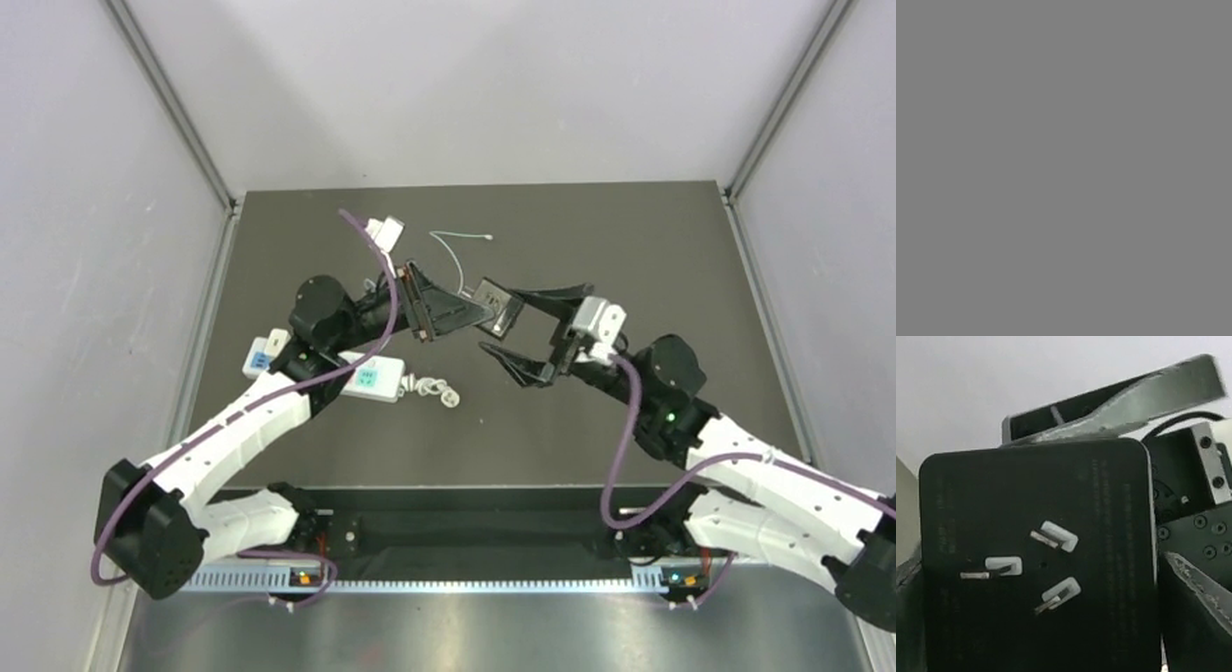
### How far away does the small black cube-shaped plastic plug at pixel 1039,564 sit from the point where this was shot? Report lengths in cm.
12.3

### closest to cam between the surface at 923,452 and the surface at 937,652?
surface at 937,652

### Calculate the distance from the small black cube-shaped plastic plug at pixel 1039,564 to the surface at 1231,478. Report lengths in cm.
16.0

